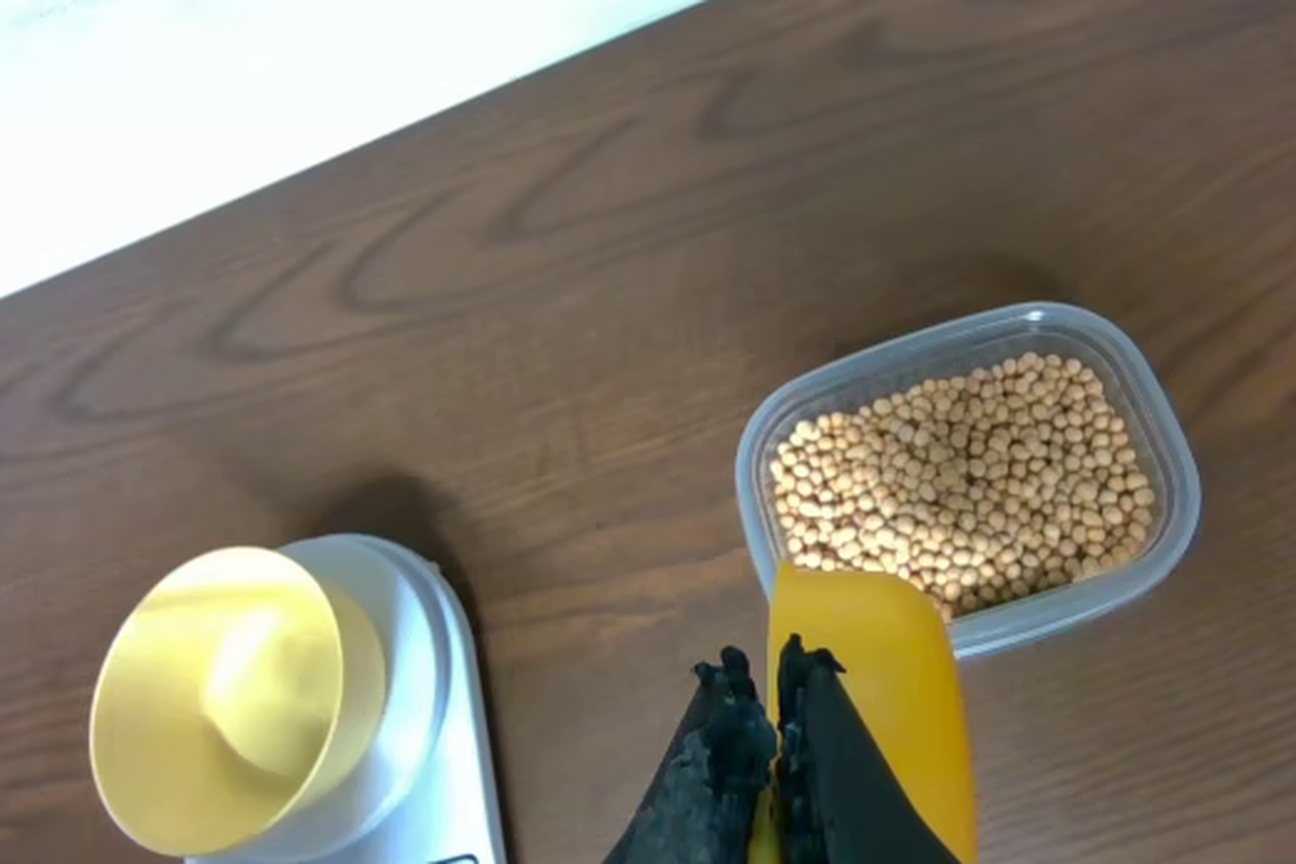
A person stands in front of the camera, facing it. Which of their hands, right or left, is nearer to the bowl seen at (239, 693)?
right
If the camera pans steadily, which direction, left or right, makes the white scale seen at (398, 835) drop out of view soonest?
right
